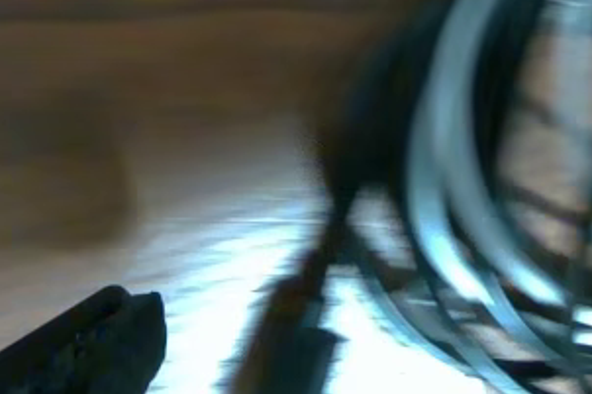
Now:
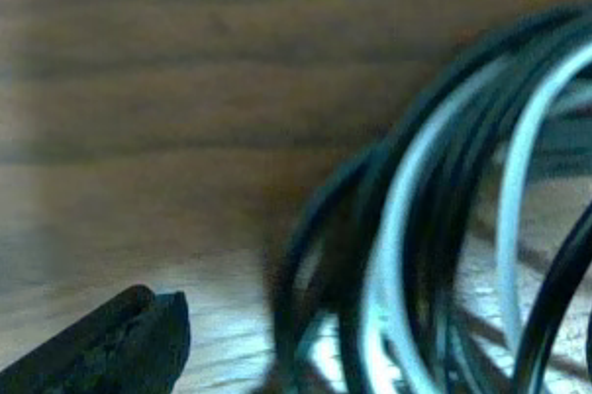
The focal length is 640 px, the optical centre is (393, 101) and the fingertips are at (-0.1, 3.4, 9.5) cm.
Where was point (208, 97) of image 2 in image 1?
out of view
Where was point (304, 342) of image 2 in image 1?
[356, 205]
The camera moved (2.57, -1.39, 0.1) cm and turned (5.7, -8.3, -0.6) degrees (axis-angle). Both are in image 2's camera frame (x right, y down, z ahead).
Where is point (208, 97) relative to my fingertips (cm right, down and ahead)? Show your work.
Match in image 1: out of view, so can't triangulate
Estimated depth ≈ 11.6 cm
Right of the camera = (x − centre x) × depth / focal length = (208 − 393) × 11.6 / 640 = -3.4 cm
Down from the camera = (y − centre y) × depth / focal length = (97 − 101) × 11.6 / 640 = -0.1 cm
From the fingertips = (right, down, depth) − fingertips = (-3.4, -0.1, 11.6) − (-0.1, 3.4, 9.5) = (-3.3, -3.5, 2.1) cm
Would the fingertips close on that exact spot? no
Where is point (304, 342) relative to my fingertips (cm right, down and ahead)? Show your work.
Match in image 1: (356, 205)
Lens distortion: small
Without the rotation = (356, 205) rotated by (-5.7, 8.3, 0.6) degrees = (448, 272)
Shift in x = 448 − 304 = 144 px
Pixels from centre = 448 − 393 = 55 px
Depth = (focal length × move right − pixels from centre × move ahead) / shift = (640 × 2.57 − 55 × 0.1) / 144 = (1644.8 − 5.5) / 144 = 1639.3 / 144 = 11.4 cm
Right of the camera = (x − centre x) × depth / focal length = (304 − 393) × 11.4 / 640 = -1.6 cm
Down from the camera = (y − centre y) × depth / focal length = (342 − 101) × 11.4 / 640 = 4.3 cm
From the fingertips = (right, down, depth) − fingertips = (-1.6, 4.3, 11.4) − (-0.1, 3.4, 9.5) = (-1.5, 0.9, 1.9) cm
Would the fingertips close on that exact spot? maybe
